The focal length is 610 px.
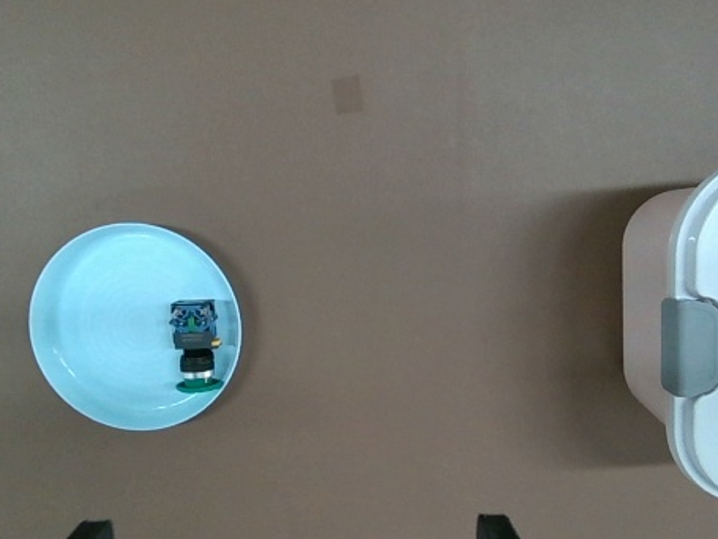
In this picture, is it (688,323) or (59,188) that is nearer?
(688,323)

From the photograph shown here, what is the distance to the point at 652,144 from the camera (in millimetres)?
535

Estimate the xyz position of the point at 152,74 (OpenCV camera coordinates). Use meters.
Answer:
(-0.174, -0.164, 0.515)

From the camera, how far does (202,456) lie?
55.6cm

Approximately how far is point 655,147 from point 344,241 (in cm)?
27.8

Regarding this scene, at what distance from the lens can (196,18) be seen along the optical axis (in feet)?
1.676

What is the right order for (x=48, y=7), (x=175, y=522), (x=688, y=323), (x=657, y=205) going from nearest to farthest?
1. (x=688, y=323)
2. (x=657, y=205)
3. (x=48, y=7)
4. (x=175, y=522)

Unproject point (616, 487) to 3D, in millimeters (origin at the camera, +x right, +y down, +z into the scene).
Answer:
(242, 206, 571)

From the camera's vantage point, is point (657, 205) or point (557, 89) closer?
point (657, 205)

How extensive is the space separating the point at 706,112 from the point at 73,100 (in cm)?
53.8

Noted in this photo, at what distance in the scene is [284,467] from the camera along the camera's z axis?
1.836ft

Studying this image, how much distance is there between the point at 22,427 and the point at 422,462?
372mm

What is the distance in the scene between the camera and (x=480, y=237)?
0.539 metres

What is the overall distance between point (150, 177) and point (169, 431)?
23.1 cm

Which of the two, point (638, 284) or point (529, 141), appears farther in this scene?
point (529, 141)

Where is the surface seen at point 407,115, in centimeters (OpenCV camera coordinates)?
(4.1, -13.0, 52.6)

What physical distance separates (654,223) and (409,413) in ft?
0.848

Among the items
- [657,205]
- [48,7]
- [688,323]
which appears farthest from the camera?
[48,7]

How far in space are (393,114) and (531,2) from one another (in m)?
0.144

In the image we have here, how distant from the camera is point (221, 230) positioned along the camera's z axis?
0.532 meters

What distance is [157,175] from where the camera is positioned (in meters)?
0.525

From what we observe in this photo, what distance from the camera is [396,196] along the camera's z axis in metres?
0.533

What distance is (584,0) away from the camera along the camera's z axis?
519 mm
